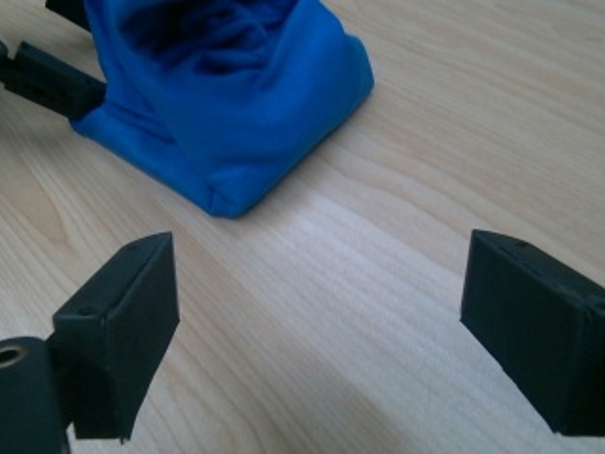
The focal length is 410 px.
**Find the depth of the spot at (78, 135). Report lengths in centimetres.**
19.5 cm.

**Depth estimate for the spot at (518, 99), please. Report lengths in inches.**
8.8 in.

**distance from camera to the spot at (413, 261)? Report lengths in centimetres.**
16.1 cm.

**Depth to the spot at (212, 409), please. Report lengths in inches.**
5.0 in.

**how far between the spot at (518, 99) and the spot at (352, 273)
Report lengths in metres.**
0.145 m.

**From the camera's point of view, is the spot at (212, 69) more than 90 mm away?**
Yes.

